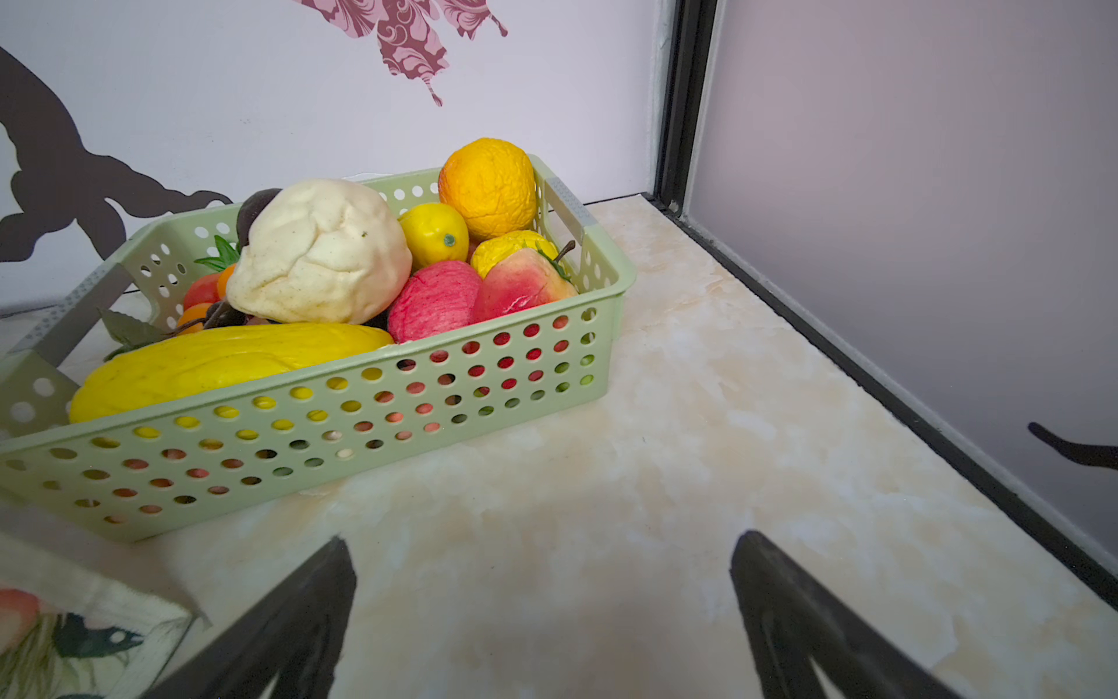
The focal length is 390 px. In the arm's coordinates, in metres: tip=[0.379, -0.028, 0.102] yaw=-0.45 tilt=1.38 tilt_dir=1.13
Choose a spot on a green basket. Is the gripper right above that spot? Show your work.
Green basket: at (145, 472)
Spot straight below the gripper: (558, 667)
Error right in the picture ≈ -0.176 m
Error up in the picture ≈ 0.059 m
Picture right, in the arm's axes = (cos(yaw), sin(yaw)) = (cos(-0.45), sin(-0.45)) = (0.900, -0.435)
Picture up, in the arm's axes = (-sin(yaw), cos(yaw)) = (0.435, 0.900)
Move = error right × picture right + error up × picture up = -0.176 × (0.900, -0.435) + 0.059 × (0.435, 0.900) = (-0.133, 0.130) m
Target = tip + move = (0.379, -0.028) + (-0.133, 0.130) = (0.246, 0.102) m
Distance to move = √((-0.133)² + 0.130²) = 0.186 m
Lined up (within 0.02 m)? 0.186 ≥ 0.02, so no
